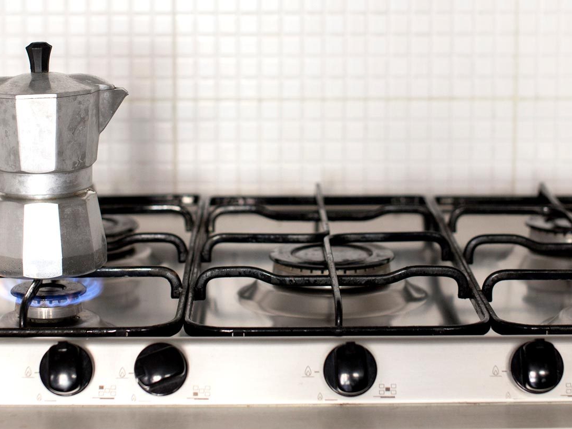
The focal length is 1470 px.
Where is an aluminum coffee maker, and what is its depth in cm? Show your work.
Pixel: (34, 165)
Edge pixels: (28, 46), (58, 275)
Span in the image = sqrt((58 - 28)**2 + (275 - 46)**2) = 231 px
Actual span ~ 17.4 cm
Depth = focal length * actual span / span in the image = 1470 * 17.4 / 231 = 110.7 cm
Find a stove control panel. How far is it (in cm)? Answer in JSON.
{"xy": [337, 371], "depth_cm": 101.8}
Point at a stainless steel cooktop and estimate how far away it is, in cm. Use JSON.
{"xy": [351, 307], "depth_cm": 111.7}
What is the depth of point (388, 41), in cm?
141.7
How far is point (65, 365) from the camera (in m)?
1.015
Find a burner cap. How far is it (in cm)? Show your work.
Pixel: (339, 255)
Edge pixels: (272, 257), (394, 255)
Span in the image = sqrt((394 - 272)**2 + (257 - 255)**2) = 122 px
Actual span ~ 9.8 cm
Depth = focal length * actual span / span in the image = 1470 * 9.8 / 122 = 118.1 cm
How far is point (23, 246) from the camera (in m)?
1.104
